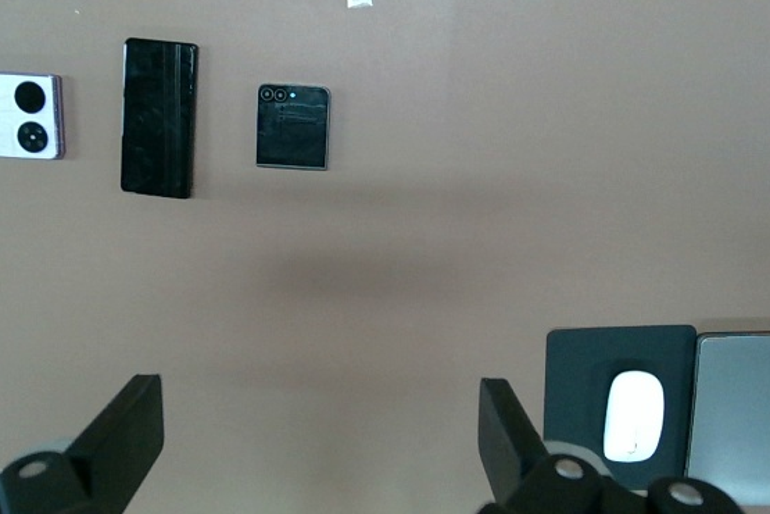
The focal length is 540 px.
(1) If a divider is placed between the black phone at x=292, y=111 and the slim dark phone at x=160, y=68, on which side of it in the image does the slim dark phone at x=160, y=68 end up, left or right?
a) right
b) left
Solution: b)
(2) Suppose the robot is aiming for the slim dark phone at x=160, y=68 but is positioned above the black phone at x=292, y=111 by mistake. To fix this, should it move left or right?
a) right
b) left
Solution: b)
